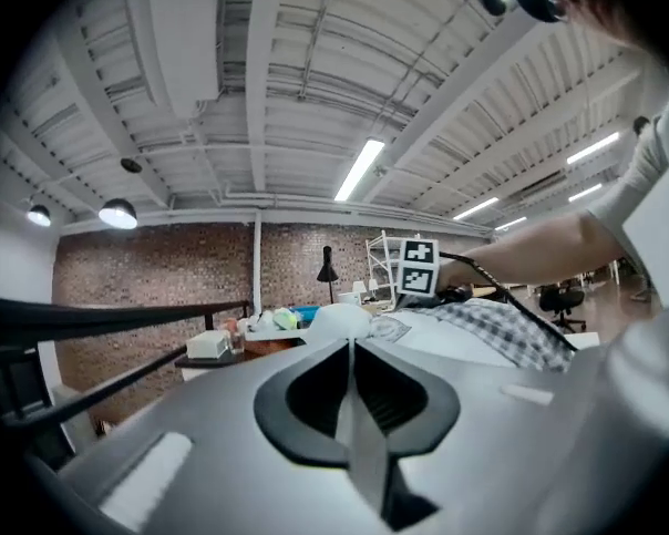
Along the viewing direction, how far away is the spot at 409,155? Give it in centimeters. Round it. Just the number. 182
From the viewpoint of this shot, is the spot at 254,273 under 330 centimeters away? yes
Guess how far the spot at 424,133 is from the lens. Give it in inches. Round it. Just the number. 57
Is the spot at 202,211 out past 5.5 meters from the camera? no
